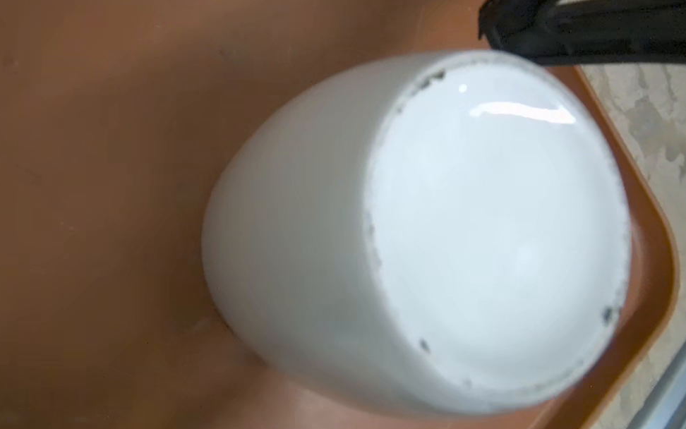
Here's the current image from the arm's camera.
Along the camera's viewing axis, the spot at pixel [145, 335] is 152 millimetres out.
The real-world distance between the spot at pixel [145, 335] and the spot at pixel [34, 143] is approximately 65 millimetres.
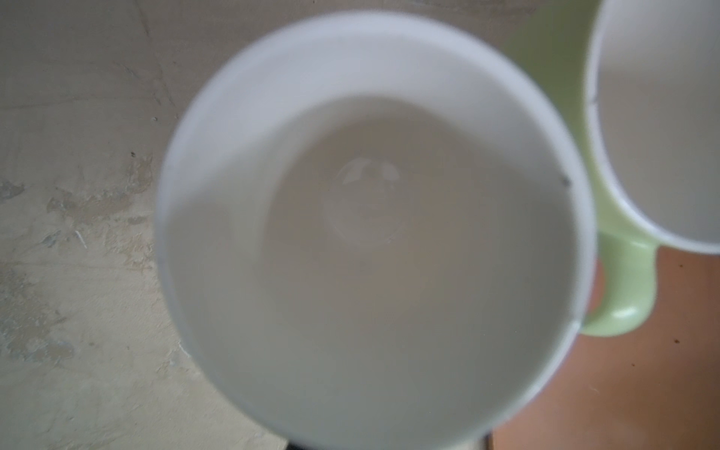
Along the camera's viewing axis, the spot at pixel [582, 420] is 185 millimetres out.
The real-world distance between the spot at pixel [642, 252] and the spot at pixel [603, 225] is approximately 14 millimetres.
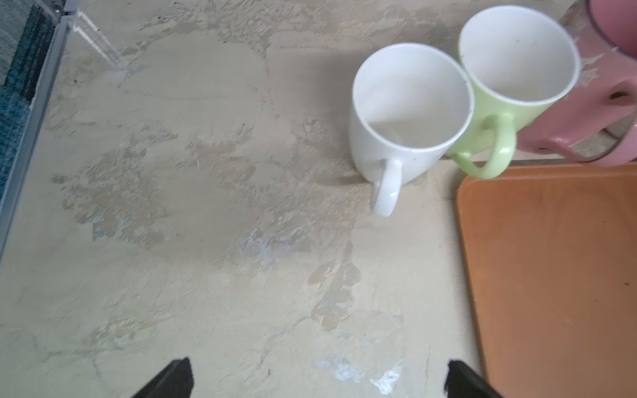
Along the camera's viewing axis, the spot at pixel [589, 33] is 179 millimetres out.
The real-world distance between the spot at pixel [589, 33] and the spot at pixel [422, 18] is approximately 196 millimetres.
